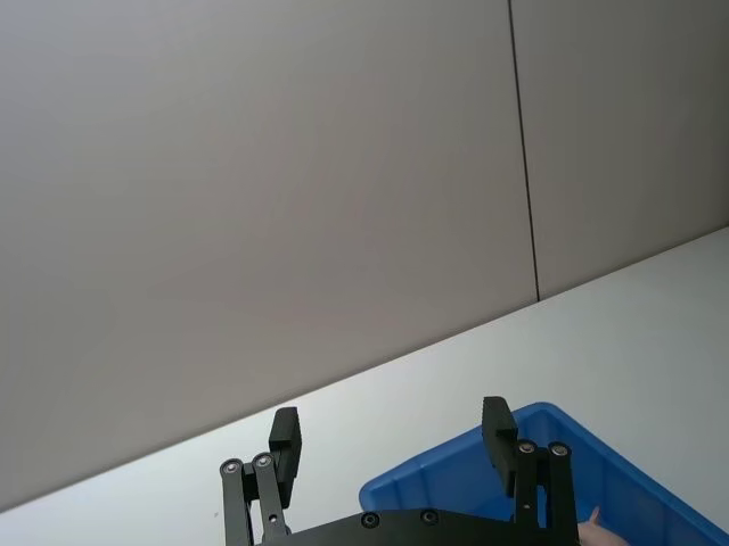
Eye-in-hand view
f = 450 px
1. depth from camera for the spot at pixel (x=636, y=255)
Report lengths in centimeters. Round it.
Roughly 73 centimeters from the viewpoint.
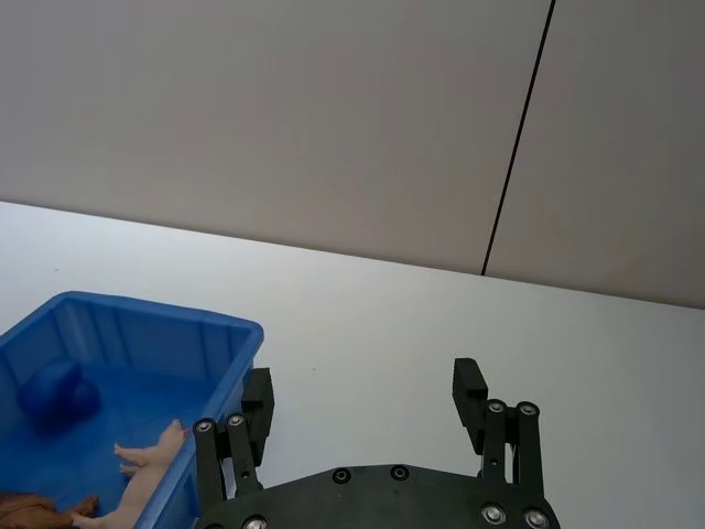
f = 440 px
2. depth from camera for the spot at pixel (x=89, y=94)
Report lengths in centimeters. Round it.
Roughly 54 centimeters from the viewpoint.
